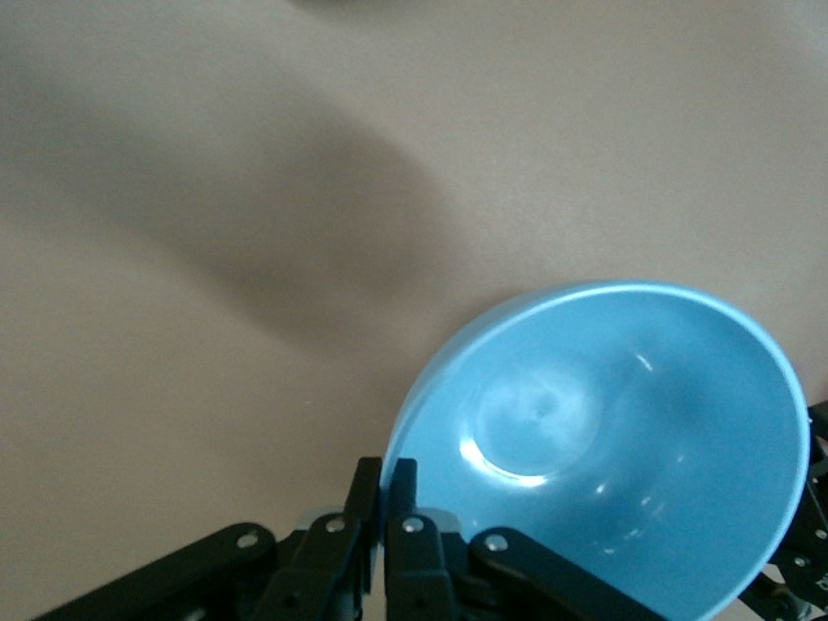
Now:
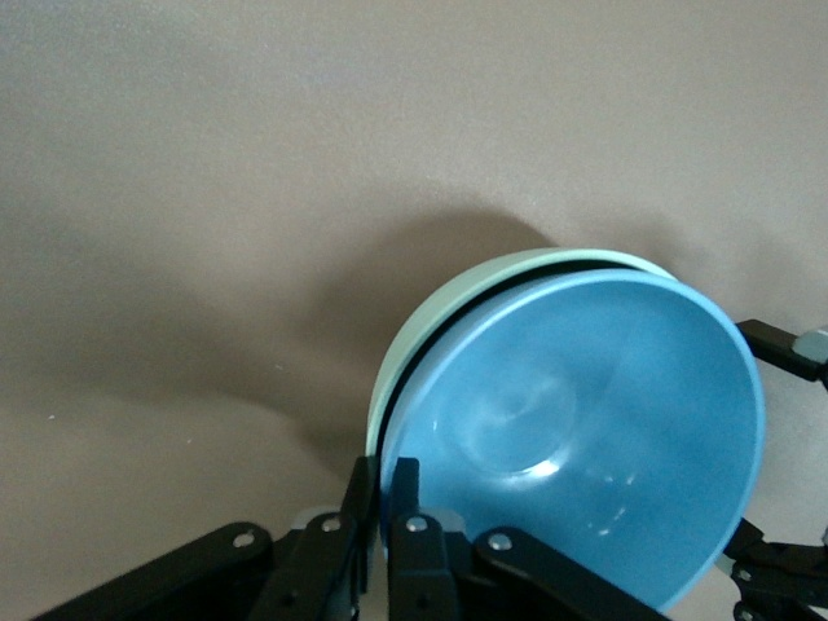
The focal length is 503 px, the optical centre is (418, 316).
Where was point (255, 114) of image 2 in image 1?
[443, 254]
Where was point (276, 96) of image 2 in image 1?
[455, 245]
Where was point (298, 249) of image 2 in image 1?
[453, 322]
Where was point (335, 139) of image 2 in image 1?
[482, 267]
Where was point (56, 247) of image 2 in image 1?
[331, 316]
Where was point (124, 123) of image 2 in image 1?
[377, 257]
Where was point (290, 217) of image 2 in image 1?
[452, 306]
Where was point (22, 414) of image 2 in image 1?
[296, 399]
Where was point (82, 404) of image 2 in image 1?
[326, 396]
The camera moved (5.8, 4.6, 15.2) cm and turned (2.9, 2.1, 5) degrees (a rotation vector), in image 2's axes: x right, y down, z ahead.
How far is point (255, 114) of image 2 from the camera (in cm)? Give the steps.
Match in image 1: (443, 254)
Lens distortion: small
With the camera's turn undone = (443, 254) rotated by (-2.9, -2.1, -5) degrees = (420, 279)
Parallax in x = 420 - 255 = 165 px
Pixels from centre = 420 - 418 = 2 px
Depth = (focal length * move right - pixels from centre * move ahead) / parallax = (503 * 5.8 - 2 * 15.2) / 165 = (2917.4 - 30.4) / 165 = 2887 / 165 = 17.5 cm
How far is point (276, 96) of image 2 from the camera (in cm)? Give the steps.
Match in image 1: (455, 245)
Lens distortion: small
With the camera's turn undone = (455, 245) rotated by (-2.9, -2.1, -5) degrees = (431, 269)
Parallax in y = 269 - 96 = 173 px
Pixels from centre = 269 - 316 = -47 px
Depth = (focal length * move down - pixels from centre * move ahead) / parallax = (503 * 4.6 - (-47) * 15.2) / 173 = (2313.8 - (-714.4)) / 173 = 3028.2 / 173 = 17.5 cm
